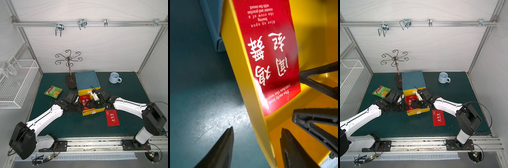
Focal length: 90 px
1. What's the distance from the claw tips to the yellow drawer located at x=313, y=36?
168mm
